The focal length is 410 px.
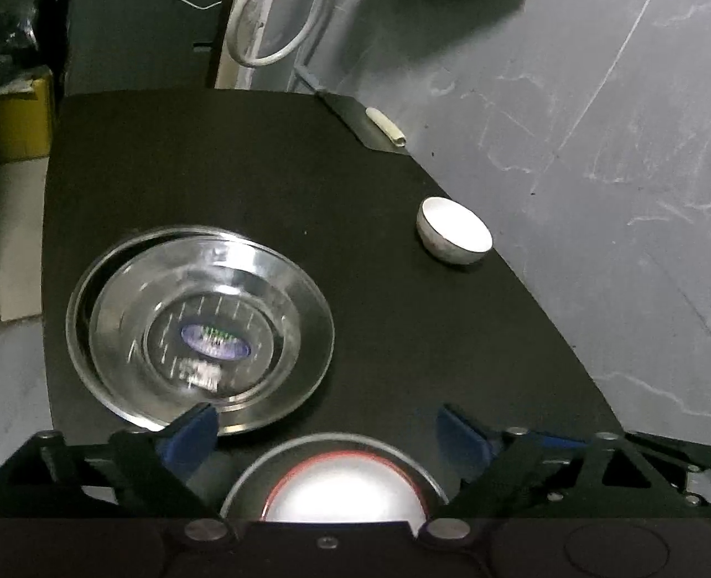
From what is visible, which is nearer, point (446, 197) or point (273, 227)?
point (273, 227)

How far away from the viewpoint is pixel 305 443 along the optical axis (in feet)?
0.629

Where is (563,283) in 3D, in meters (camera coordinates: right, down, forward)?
(0.240, -0.009, 0.435)

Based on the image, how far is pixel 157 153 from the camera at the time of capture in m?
0.395

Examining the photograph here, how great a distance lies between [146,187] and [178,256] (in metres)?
0.126

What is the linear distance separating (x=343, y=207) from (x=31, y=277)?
1.135 metres

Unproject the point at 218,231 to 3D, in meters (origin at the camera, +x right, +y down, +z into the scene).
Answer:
(-0.103, -0.044, 0.302)

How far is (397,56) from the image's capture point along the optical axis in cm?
57.7

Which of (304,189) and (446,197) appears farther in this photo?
(446,197)

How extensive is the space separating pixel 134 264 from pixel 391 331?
0.209 m

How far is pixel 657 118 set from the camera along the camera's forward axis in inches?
11.95

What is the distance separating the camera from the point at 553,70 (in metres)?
0.386

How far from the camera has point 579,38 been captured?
13.63 inches

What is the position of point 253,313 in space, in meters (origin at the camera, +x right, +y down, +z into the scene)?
(-0.072, 0.017, 0.288)

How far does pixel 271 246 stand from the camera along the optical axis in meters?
0.361

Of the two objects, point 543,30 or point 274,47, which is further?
point 274,47

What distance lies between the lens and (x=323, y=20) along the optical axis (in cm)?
70.5

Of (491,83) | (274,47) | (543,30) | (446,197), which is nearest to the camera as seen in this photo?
(543,30)

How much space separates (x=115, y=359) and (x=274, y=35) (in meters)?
0.776

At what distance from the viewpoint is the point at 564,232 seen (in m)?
0.425

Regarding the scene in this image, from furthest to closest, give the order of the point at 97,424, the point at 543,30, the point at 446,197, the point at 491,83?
the point at 446,197
the point at 491,83
the point at 543,30
the point at 97,424

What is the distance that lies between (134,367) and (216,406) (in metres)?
0.056

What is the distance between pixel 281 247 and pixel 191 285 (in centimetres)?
10.2
